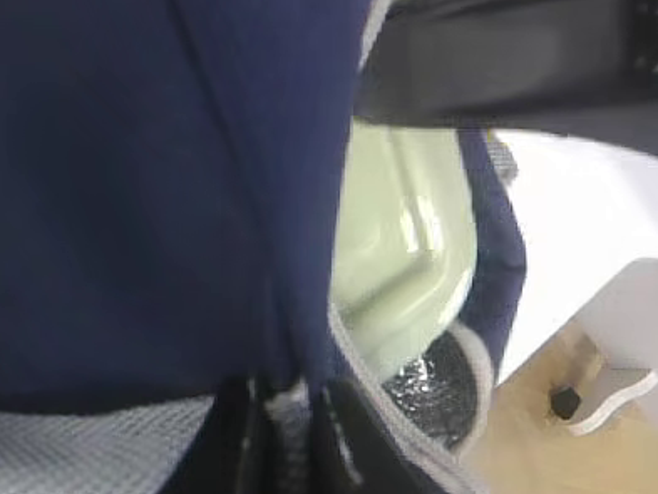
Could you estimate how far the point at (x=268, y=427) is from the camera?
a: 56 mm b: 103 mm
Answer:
b: 103 mm
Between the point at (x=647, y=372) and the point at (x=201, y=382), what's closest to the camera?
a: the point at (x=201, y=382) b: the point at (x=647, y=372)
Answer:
a: the point at (x=201, y=382)
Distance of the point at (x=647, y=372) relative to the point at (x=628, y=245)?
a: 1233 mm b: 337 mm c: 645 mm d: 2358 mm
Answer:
a: 1233 mm
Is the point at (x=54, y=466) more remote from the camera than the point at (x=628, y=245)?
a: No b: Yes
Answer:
a: No
